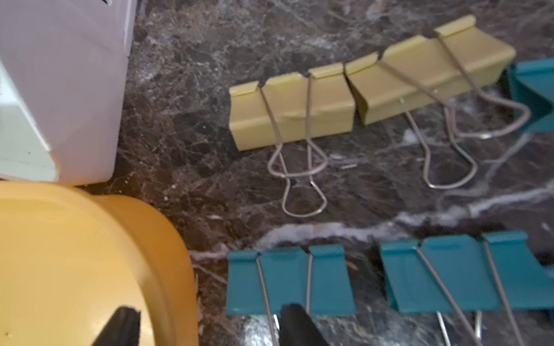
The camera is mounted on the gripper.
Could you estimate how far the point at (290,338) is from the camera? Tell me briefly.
The point at (290,338) lies at roughly 9.1 centimeters from the camera.
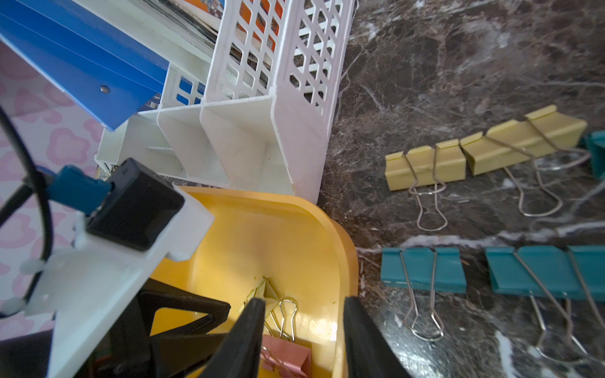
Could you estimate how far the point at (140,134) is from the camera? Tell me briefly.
The point at (140,134) lies at roughly 28.1 centimeters from the camera.
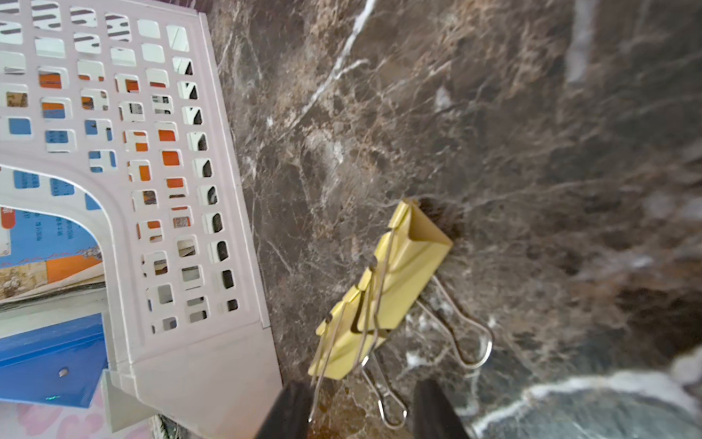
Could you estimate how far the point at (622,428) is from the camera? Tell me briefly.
The point at (622,428) lies at roughly 10.5 centimeters from the camera.
